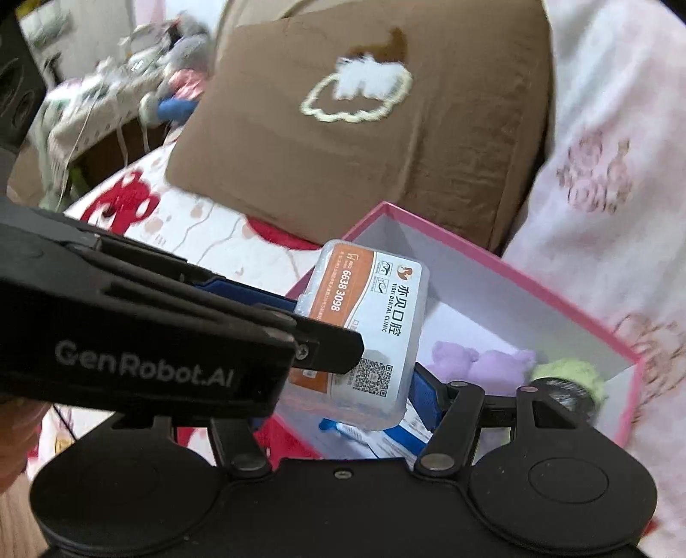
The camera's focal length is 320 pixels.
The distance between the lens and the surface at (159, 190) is 0.56 m.
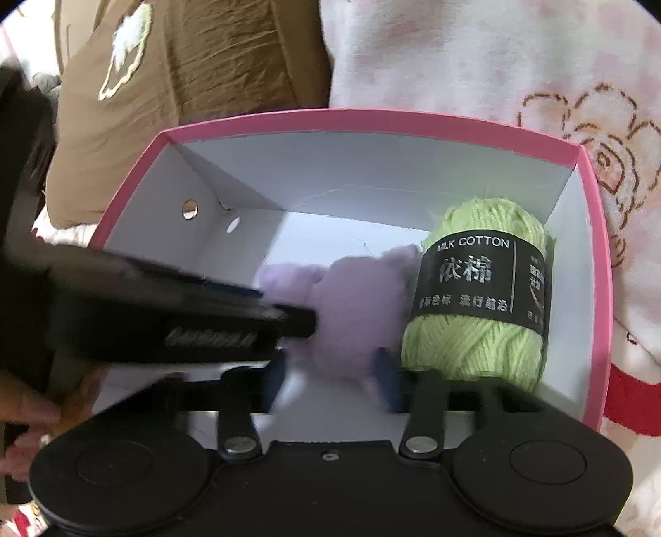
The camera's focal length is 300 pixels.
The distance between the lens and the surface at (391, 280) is 0.16 m.
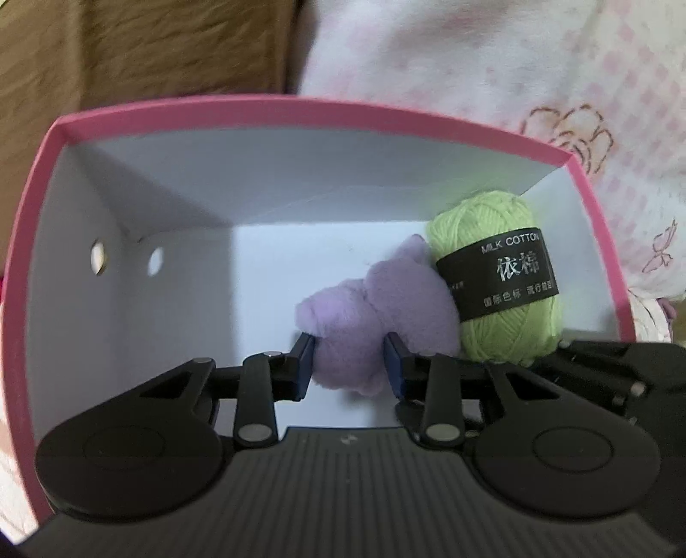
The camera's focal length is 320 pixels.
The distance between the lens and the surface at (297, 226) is 0.21 m.
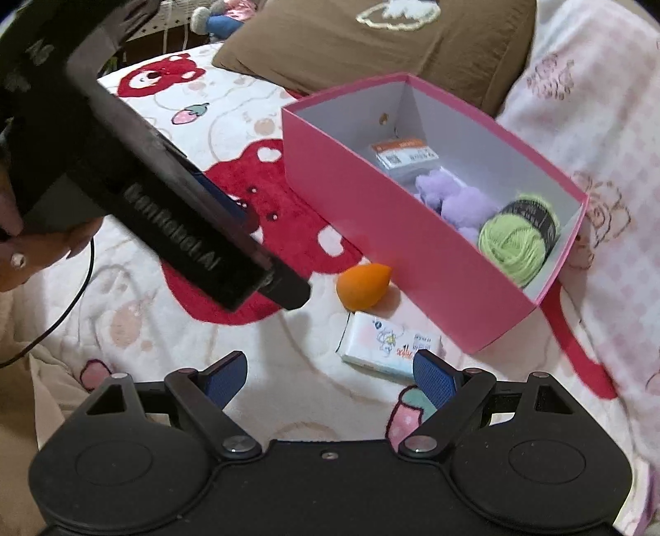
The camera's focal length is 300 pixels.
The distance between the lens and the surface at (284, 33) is 0.45 m.
